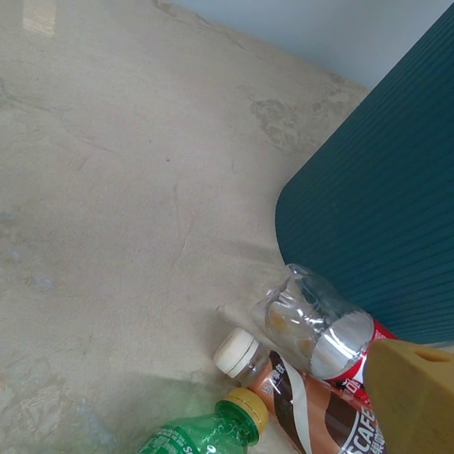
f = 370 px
What forward advance puts the fingertips level with the brown Nescafe bottle at (323,421) in millimeters? Leave out the unit.
Answer: 82
What's the lateral misalignment of the green bottle at (233,429) relative to the jaws in millimeters? Leave out the unit. Use signs: + is left.
Answer: -34
Would the gripper still be short of the green bottle at (233,429) after advancing 30 millimeters in the direction it points? Write 1 for yes and 0 for no.
Answer: 1
In image terms, is the brown Nescafe bottle at (323,421) left of the end effector? Write 1 for yes and 0 for no.
Answer: 0
